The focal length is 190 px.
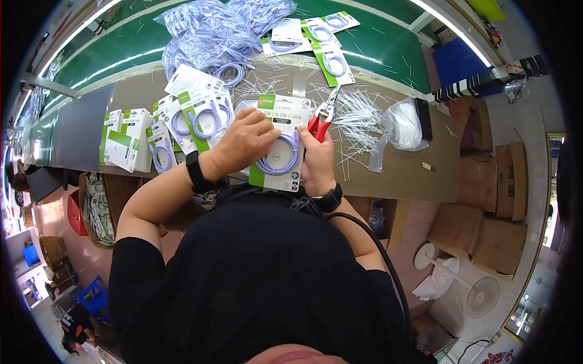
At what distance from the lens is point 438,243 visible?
1.311 m

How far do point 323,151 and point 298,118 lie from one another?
80mm

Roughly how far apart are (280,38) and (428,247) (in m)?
2.016

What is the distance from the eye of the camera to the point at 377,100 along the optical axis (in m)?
0.541

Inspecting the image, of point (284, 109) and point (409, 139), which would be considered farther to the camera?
point (409, 139)

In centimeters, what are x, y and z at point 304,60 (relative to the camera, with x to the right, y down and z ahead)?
(5.9, -41.4, 51.3)

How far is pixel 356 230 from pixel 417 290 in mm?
2077

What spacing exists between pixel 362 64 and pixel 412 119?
26.9 centimetres

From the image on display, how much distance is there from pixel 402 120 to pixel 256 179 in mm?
478

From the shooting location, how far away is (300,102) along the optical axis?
1.069 feet

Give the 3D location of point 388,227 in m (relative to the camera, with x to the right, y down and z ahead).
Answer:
(0.661, 0.275, 1.064)

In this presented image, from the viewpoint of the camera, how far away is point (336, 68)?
50.7 centimetres

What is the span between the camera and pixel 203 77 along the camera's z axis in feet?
1.395

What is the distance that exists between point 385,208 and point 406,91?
30.65 inches

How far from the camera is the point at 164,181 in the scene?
259mm

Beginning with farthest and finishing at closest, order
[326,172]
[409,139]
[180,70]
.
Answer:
[409,139] → [180,70] → [326,172]

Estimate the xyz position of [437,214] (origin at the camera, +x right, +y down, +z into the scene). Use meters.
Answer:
(1.448, 0.284, 1.332)

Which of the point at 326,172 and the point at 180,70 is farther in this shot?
the point at 180,70

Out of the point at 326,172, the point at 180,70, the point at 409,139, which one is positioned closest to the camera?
the point at 326,172

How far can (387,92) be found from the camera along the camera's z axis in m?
0.541

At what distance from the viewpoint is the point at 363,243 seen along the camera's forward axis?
32.7 cm

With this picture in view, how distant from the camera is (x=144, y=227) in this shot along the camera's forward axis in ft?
0.781
